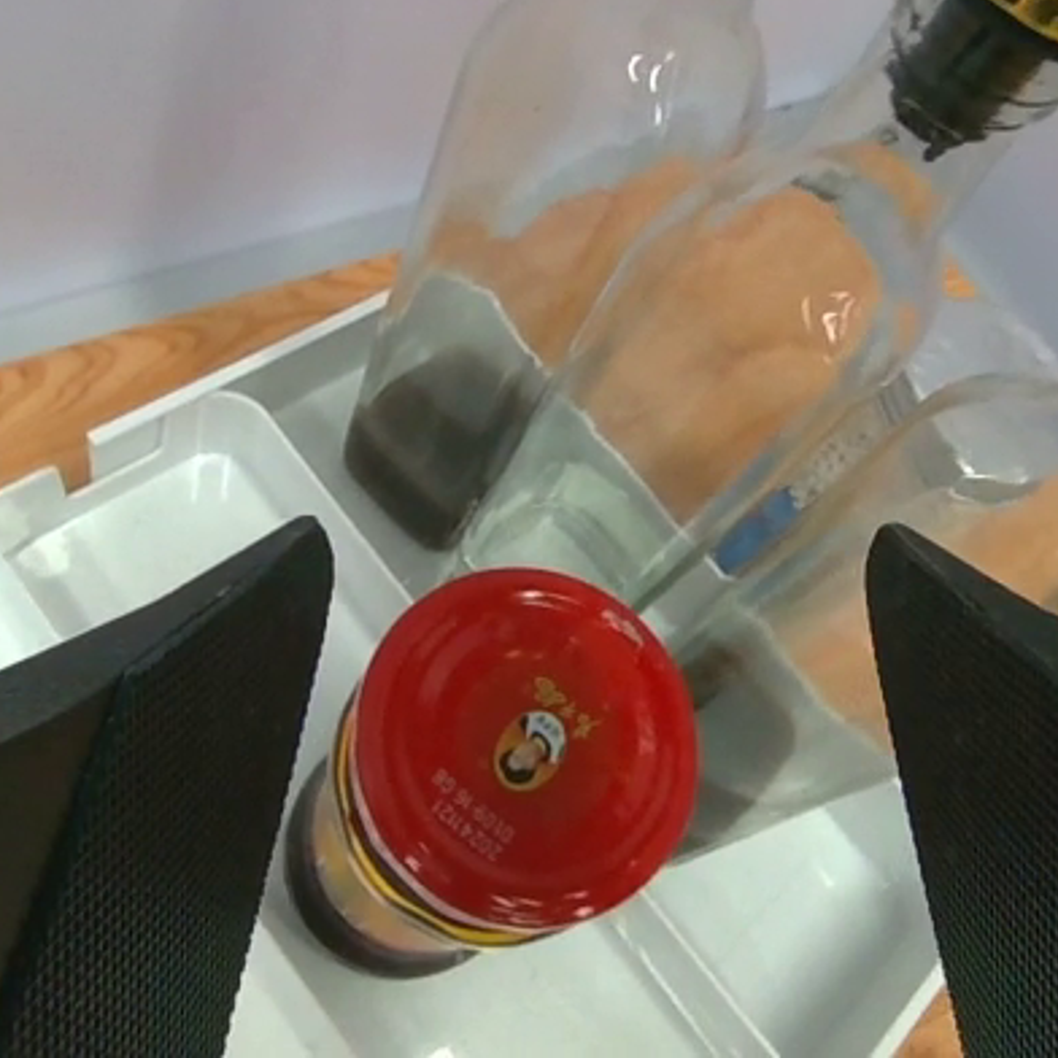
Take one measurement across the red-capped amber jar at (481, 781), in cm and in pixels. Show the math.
True size ≈ 6.2 cm
Endpoints: (348, 710), (653, 872)
Size in the image = √((653 − 348)² + (872 − 710)²) = 345 px
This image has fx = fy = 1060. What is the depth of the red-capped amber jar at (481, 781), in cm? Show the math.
Depth = focal length × true size / size in the image = 1060 × 6.2 / 345 = 19.0 cm
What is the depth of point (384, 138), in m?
0.406
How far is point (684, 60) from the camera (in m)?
0.200
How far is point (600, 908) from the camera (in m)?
0.183
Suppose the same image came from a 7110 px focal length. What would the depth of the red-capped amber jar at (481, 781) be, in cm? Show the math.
Depth = focal length × true size / size in the image = 7110 × 6.2 / 345 = 127.8 cm
